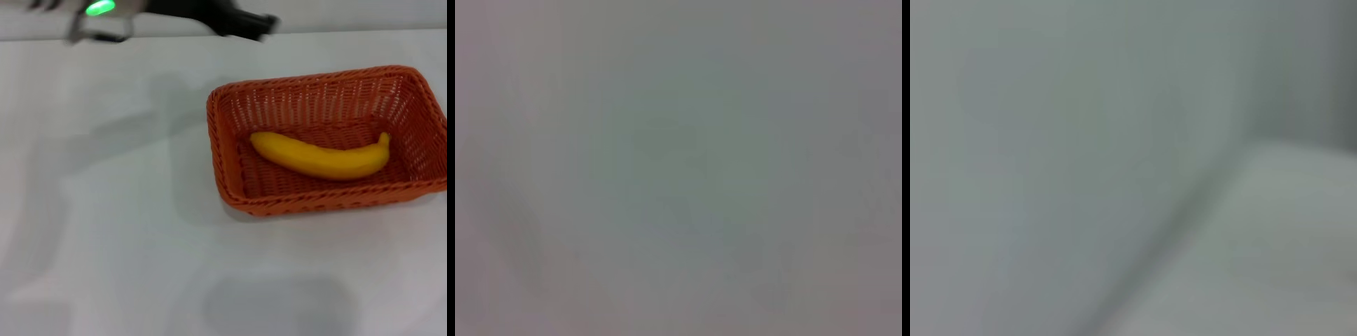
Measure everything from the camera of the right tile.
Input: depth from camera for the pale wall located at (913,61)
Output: That's 38.3 cm.
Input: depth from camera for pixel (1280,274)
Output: That's 62.5 cm.
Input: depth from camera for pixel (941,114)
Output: That's 40.6 cm.
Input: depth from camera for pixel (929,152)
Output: That's 40.4 cm.
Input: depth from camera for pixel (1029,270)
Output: That's 50.1 cm.
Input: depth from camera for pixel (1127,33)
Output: That's 54.1 cm.
